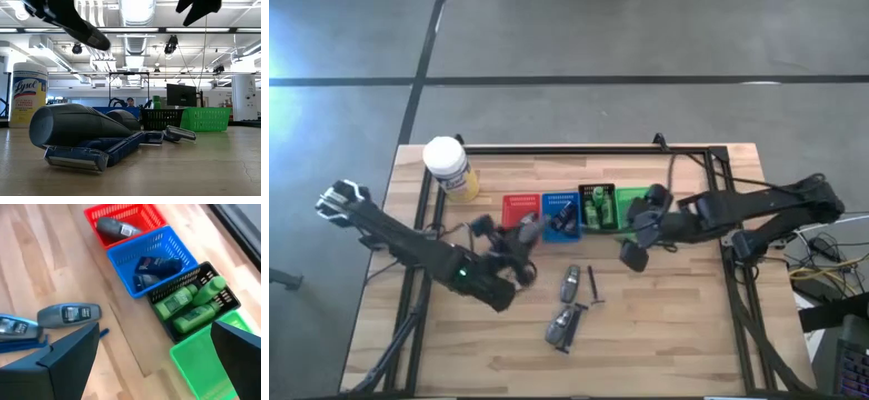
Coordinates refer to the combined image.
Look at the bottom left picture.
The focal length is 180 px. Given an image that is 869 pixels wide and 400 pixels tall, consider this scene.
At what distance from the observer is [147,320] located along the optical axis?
1.207 feet

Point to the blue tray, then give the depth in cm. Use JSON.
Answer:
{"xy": [179, 248], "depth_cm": 37.7}

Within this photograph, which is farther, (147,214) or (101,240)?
(147,214)

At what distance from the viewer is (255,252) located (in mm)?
416

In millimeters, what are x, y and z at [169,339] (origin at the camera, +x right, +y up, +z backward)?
(80, -76, -354)

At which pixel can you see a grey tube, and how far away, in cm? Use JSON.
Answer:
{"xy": [114, 227], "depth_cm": 39.5}

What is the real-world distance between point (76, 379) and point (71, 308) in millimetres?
274

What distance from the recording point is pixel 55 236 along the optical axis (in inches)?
17.23

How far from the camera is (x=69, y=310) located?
1.100 ft

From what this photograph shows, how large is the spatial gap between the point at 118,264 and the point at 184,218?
230mm

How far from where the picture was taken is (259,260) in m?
0.408

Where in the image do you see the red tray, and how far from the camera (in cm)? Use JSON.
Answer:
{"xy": [132, 212], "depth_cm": 44.9}

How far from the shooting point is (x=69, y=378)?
0.073 m

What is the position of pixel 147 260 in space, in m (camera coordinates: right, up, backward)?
(0.038, 0.090, -0.388)

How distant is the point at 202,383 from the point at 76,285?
1.062ft

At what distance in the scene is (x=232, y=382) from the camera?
85mm

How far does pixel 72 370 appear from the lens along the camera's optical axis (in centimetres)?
7.5

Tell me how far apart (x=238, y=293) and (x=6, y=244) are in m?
0.549

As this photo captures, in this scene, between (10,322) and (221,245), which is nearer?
(10,322)

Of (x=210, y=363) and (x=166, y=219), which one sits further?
(x=166, y=219)

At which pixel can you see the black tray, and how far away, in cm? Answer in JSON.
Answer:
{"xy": [222, 299], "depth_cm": 35.6}
